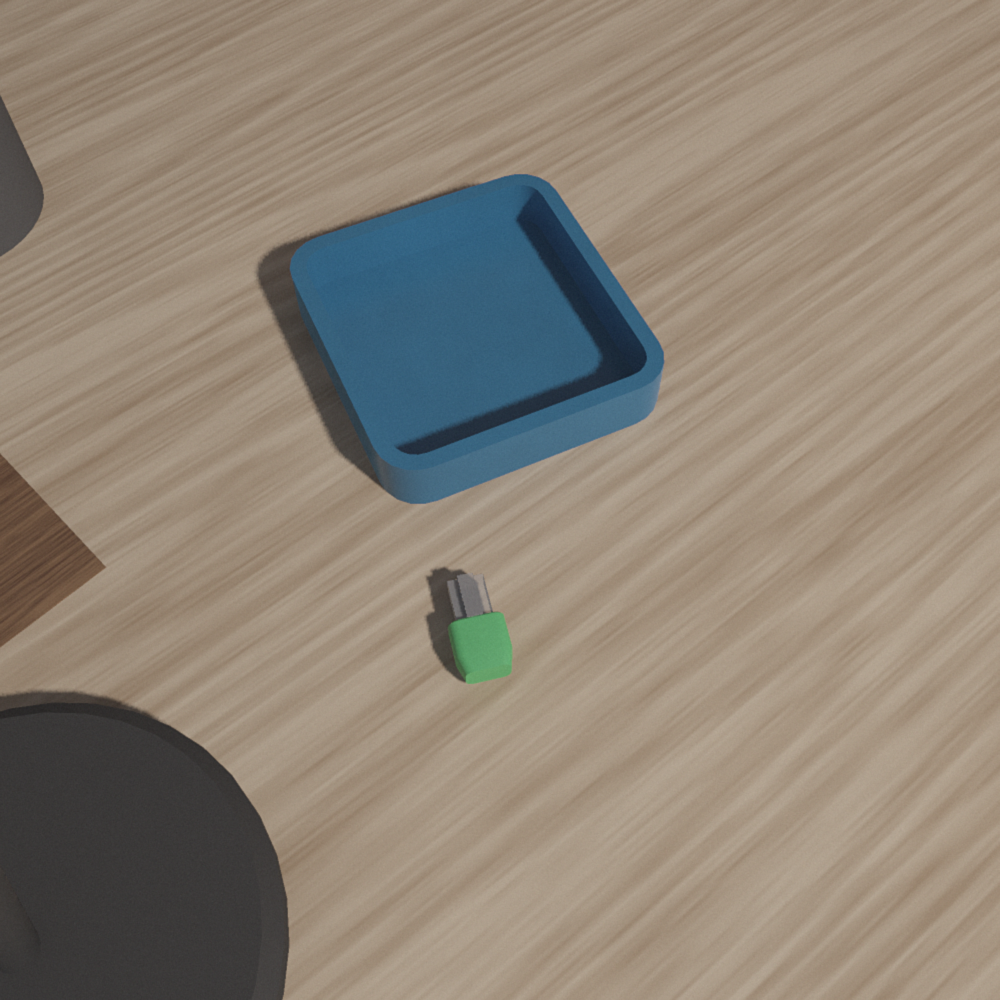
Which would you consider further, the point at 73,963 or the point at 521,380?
the point at 521,380

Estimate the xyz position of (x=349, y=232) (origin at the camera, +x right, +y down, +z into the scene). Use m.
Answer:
(-0.056, -0.099, 0.420)

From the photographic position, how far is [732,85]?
49.3 cm

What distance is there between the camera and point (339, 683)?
35.0 cm

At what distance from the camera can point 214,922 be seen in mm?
296

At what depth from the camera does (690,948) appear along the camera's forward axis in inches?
12.17

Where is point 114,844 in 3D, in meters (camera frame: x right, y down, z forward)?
(-0.104, 0.093, 0.307)

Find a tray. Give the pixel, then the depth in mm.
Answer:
(475,336), 417 mm

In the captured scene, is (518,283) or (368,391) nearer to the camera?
(368,391)

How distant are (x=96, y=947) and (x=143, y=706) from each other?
0.07m

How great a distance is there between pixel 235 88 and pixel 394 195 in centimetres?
9.8

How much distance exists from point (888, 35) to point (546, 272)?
0.699 ft

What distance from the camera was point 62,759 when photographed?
0.32 meters

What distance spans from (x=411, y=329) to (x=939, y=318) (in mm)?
197

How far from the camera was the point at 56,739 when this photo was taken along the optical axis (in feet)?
1.06

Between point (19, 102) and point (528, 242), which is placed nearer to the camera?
point (528, 242)

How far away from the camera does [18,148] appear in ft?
1.43

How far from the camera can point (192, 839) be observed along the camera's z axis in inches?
12.11
